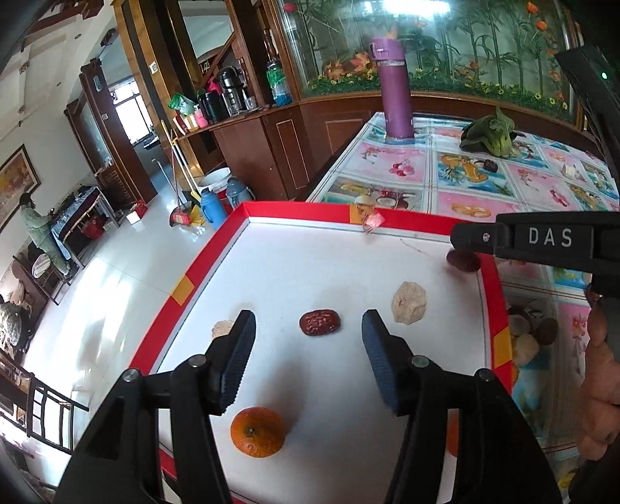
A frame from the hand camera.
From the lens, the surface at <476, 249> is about 5 inches away.
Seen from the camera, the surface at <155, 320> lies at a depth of 7 inches.
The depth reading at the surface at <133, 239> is 84 inches.
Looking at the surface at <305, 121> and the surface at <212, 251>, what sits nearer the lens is the surface at <212, 251>.
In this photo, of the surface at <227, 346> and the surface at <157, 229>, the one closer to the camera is the surface at <227, 346>.
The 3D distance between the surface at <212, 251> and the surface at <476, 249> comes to 9 inches.
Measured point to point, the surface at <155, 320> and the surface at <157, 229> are 96 inches apart.
